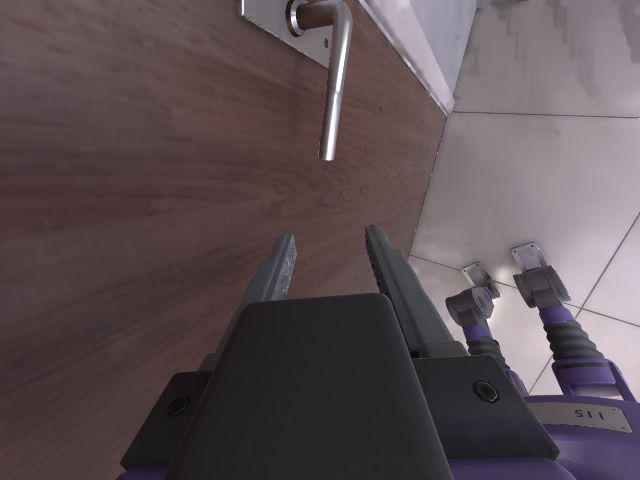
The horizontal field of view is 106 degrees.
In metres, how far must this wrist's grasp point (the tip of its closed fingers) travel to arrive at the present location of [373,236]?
0.034

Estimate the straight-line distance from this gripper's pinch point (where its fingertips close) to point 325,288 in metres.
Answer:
0.314

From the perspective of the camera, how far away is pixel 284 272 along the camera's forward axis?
0.129 metres

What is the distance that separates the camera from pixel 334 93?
20.7 cm

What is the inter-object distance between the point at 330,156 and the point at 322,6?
11.6 centimetres

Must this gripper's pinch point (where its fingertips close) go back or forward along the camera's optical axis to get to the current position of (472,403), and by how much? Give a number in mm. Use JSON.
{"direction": "back", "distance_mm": 120}

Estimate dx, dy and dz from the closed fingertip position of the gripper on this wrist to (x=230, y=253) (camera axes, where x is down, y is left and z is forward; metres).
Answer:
(0.013, 0.097, 0.074)

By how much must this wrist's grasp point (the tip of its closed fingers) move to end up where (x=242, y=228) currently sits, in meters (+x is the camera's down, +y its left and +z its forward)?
(-0.012, 0.086, 0.078)

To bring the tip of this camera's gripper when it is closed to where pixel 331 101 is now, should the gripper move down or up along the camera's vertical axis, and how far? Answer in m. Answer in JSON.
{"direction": "up", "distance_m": 0.121}

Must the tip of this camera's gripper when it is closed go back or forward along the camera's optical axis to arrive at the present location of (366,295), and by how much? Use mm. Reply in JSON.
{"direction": "back", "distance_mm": 120}

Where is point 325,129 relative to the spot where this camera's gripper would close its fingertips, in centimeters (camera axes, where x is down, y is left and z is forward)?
(-10.2, 0.2, 5.4)

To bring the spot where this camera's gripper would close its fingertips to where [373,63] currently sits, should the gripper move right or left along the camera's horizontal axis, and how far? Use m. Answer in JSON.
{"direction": "right", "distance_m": 0.076}

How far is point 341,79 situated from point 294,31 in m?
0.068

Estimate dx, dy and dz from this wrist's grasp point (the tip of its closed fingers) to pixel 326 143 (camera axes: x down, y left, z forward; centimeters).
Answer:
(-9.1, 0.1, 5.9)

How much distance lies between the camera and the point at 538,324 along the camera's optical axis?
1.025 m

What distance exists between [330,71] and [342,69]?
0.010 meters

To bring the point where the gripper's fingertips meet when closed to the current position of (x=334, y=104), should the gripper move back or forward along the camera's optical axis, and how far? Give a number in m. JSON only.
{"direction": "forward", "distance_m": 0.043}

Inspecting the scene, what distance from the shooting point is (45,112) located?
0.118 meters

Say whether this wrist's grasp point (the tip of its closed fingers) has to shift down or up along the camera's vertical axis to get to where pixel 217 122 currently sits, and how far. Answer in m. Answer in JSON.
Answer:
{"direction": "up", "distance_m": 0.094}

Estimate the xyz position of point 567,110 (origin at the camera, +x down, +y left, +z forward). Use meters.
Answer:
(-0.444, -0.848, 0.827)
